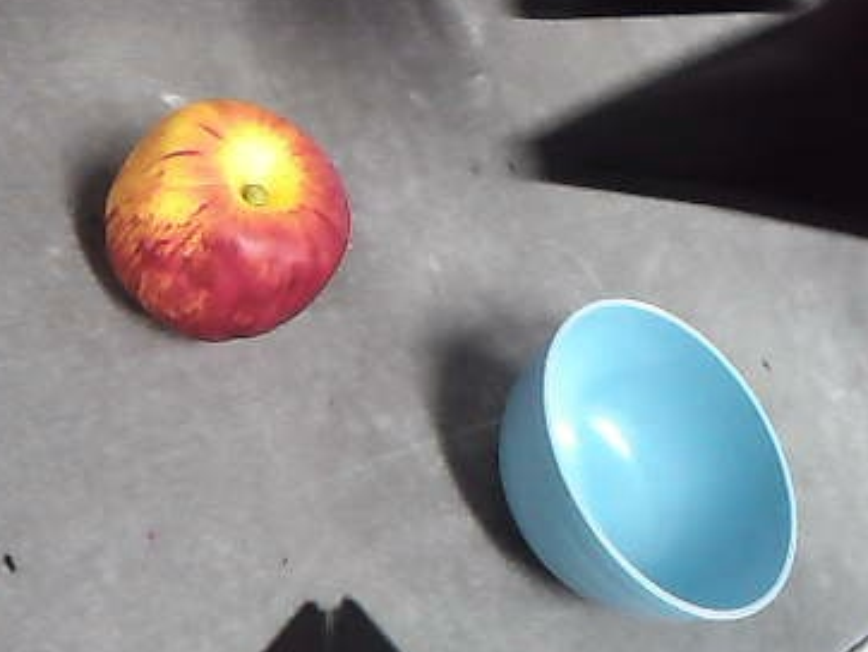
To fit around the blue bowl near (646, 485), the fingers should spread 11.9 cm.
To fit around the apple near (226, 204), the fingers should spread 7.6 cm.
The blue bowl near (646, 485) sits 45.2 cm from the camera.
